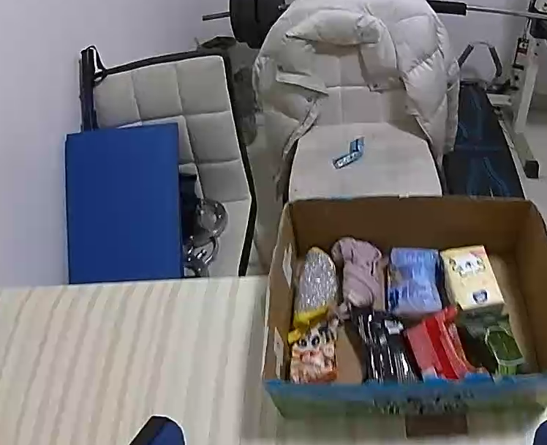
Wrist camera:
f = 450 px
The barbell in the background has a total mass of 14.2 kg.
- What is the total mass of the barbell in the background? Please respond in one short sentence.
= The barbell has a total mass of 14.2 kg.
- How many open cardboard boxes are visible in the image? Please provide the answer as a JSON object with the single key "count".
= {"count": 1}
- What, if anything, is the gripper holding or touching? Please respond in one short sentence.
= The gripper does not appear to be holding or touching anything.
- What's the distance from my viewpoint to the white puffer jacket at (361, 65), in centimetres? Round it. Leave out the unit.
= 128
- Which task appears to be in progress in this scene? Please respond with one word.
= Packing
